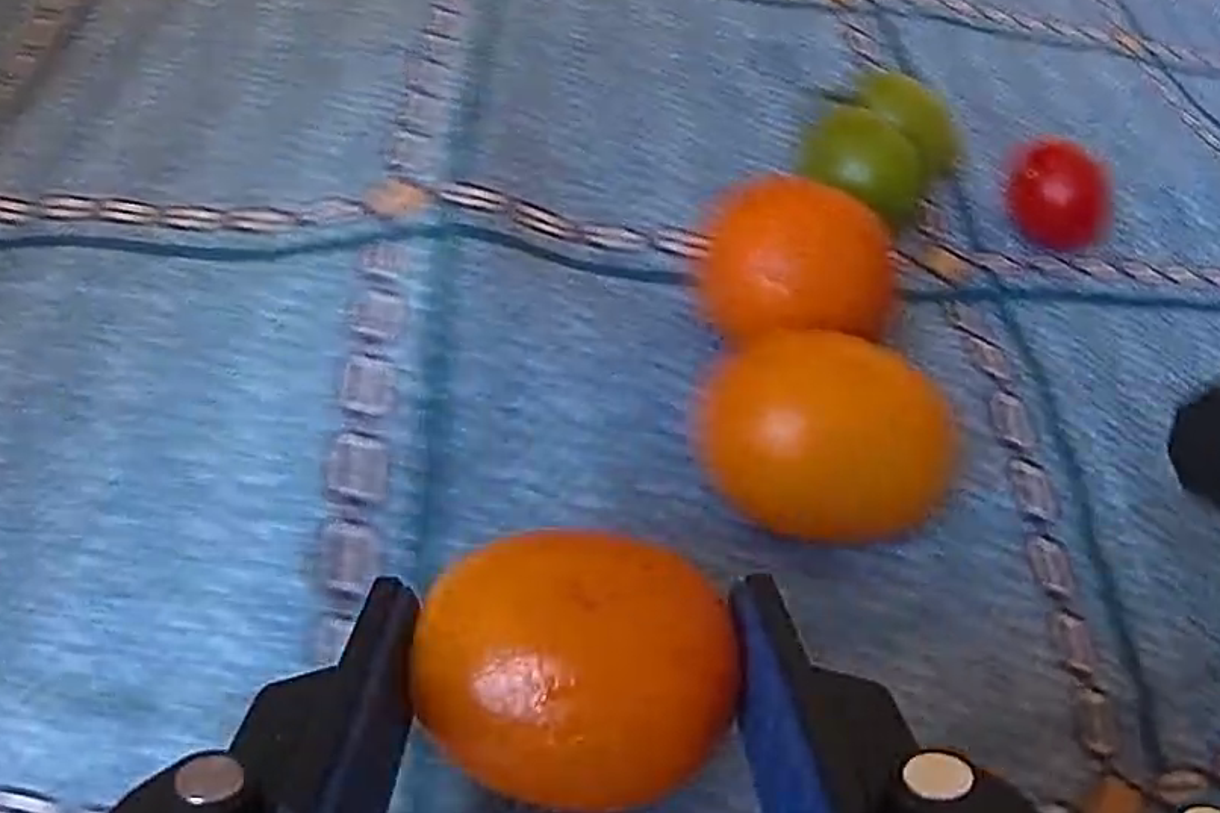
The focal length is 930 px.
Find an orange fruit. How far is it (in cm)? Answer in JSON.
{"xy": [578, 677], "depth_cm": 10.3}
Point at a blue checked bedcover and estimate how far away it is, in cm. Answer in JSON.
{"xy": [208, 247], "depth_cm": 18.6}
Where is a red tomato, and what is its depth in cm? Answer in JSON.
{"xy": [1057, 193], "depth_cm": 20.3}
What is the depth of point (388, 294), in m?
0.178
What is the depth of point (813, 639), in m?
0.145
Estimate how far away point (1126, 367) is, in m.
0.192
